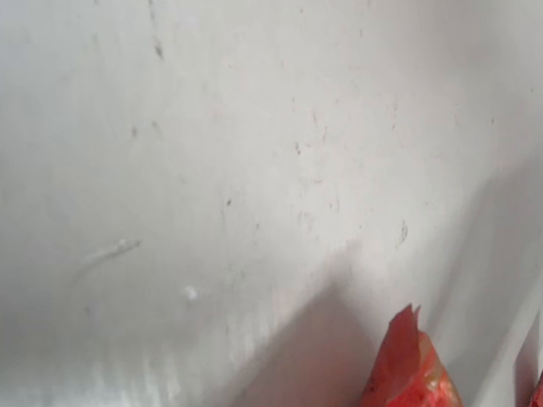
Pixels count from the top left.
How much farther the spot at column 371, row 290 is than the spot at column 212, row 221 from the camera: 1.9 inches.
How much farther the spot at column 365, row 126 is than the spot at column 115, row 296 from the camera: 2.1 inches.
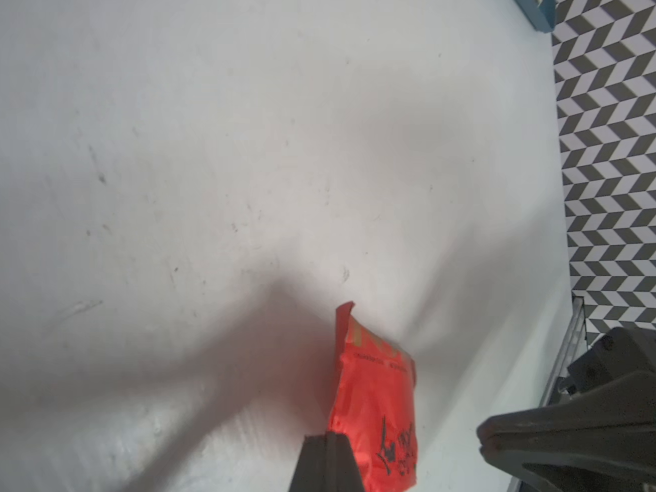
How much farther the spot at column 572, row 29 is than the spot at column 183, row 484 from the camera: 17.0 inches.
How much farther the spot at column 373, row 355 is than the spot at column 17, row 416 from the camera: 2.6 inches.
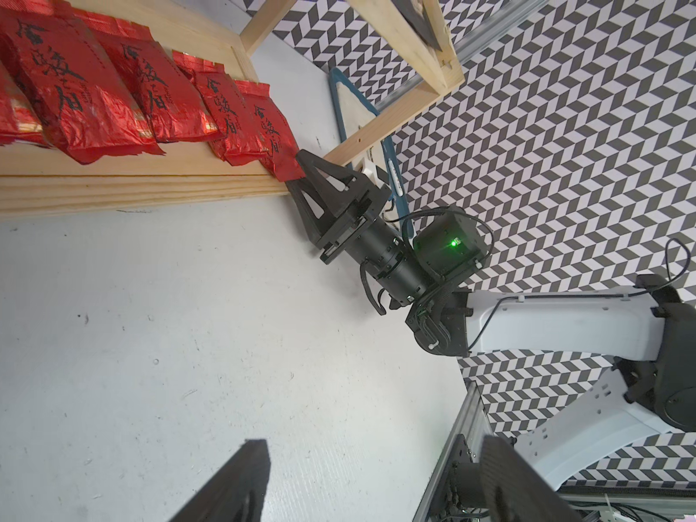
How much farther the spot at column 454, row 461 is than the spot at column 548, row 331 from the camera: 8.1 inches.
